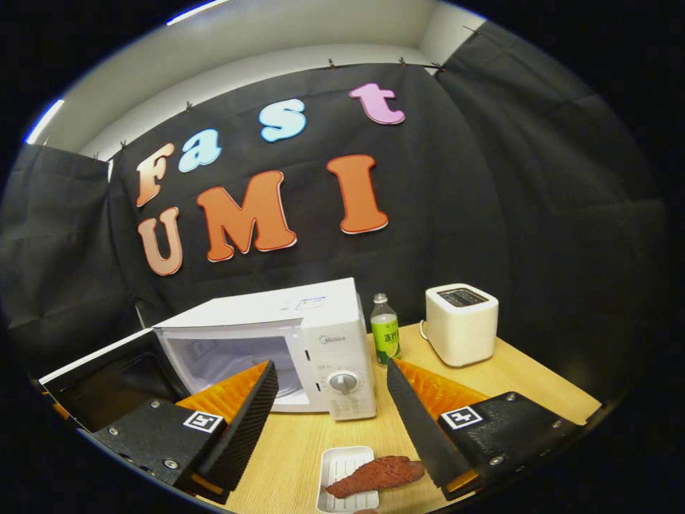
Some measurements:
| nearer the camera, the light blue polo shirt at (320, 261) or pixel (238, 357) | no light blue polo shirt visible |
| pixel of the white toaster | (461, 323) |
| camera depth of the white microwave oven at (291, 343) | 11 inches |
